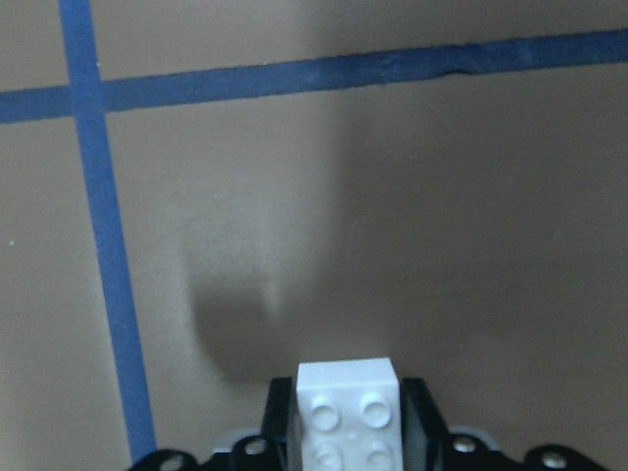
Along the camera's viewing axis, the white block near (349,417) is 5.7 in out.
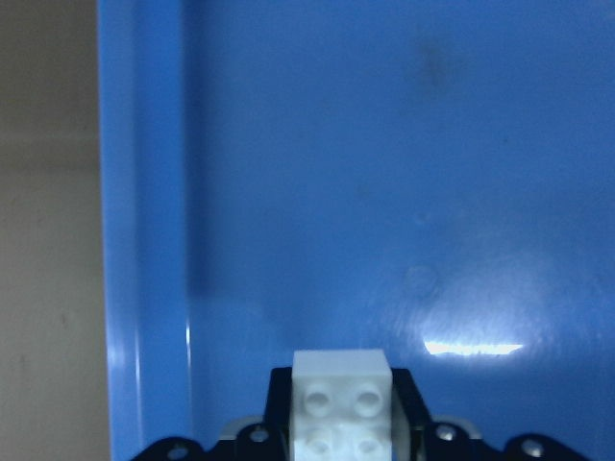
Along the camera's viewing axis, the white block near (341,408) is 5.5 in out.
